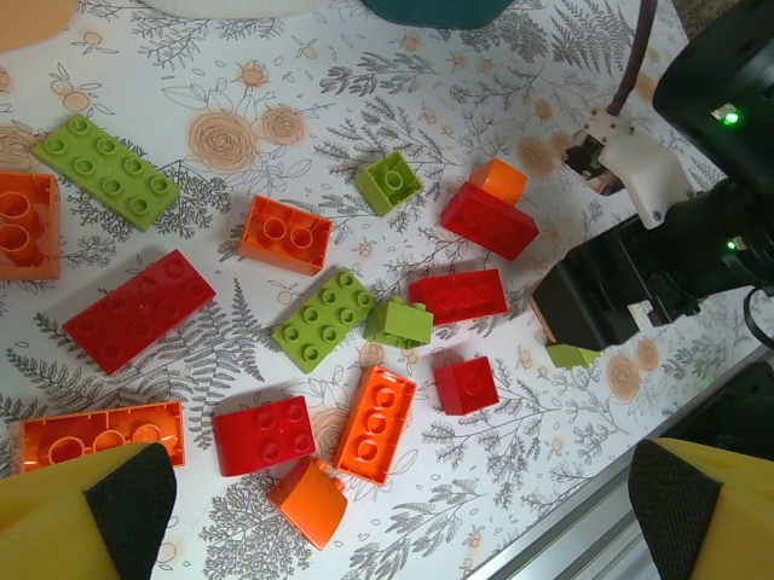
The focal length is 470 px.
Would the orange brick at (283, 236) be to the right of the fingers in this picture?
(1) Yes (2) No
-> 2
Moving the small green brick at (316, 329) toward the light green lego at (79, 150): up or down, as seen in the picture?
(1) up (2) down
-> 1
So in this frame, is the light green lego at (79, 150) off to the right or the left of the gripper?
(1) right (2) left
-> 2
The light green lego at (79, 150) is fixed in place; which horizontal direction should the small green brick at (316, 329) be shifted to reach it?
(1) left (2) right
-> 1
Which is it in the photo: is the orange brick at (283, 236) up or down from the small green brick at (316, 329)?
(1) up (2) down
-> 1
